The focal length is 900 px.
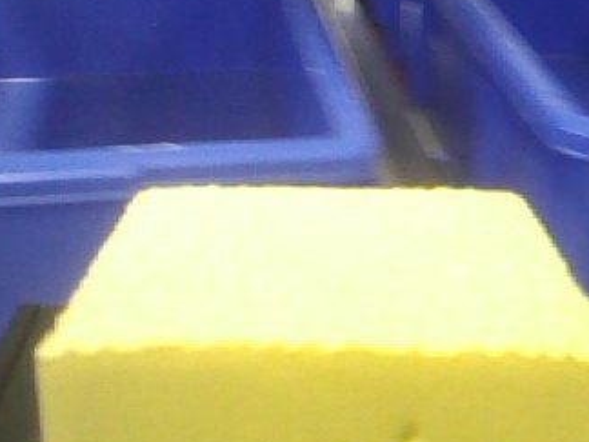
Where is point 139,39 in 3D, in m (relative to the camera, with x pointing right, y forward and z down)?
(-0.151, 0.868, -0.177)

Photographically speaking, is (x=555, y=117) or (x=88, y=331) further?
(x=555, y=117)

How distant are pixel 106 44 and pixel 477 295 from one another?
828 mm

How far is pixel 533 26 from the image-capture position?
0.85 metres

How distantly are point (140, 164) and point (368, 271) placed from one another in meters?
0.35

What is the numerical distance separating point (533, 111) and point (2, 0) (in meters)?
0.55

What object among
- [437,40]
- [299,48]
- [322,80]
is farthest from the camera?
[437,40]

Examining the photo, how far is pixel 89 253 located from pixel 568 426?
0.38 m

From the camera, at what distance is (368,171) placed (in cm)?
43.8

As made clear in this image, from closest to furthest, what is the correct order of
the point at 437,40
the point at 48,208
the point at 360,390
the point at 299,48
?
the point at 360,390 < the point at 48,208 < the point at 299,48 < the point at 437,40

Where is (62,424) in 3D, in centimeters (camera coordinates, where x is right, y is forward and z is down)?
(-2.0, 8.1, 1.7)

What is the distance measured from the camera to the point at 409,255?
3.56 inches

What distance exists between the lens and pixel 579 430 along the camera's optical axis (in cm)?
8.1

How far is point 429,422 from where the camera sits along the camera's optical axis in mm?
79

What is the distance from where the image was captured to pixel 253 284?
0.09m

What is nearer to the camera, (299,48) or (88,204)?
(88,204)

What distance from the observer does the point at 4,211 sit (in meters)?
0.42

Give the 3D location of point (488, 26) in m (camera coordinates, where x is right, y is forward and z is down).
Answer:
(0.120, 0.545, -0.120)

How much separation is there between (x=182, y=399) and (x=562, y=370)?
0.106 feet

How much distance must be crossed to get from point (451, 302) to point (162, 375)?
0.086ft

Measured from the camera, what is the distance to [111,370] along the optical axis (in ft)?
0.26

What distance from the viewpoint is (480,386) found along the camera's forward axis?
78 millimetres
